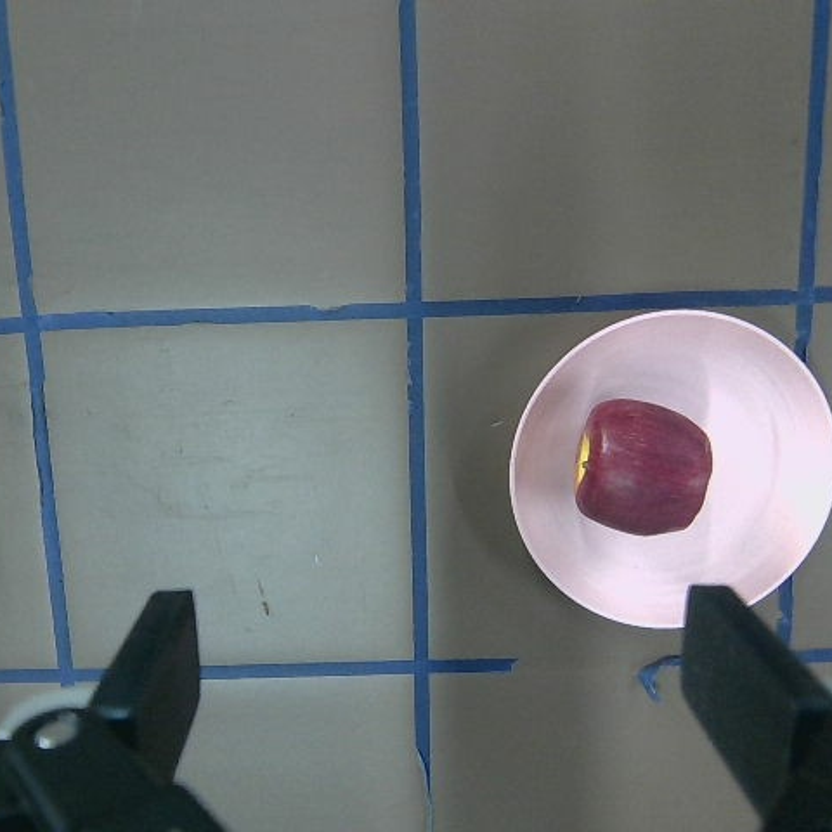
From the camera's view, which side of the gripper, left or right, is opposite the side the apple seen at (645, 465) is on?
left
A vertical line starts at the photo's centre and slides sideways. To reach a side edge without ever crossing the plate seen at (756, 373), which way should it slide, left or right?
left
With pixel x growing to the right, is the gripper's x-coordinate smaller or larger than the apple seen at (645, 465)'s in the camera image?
smaller
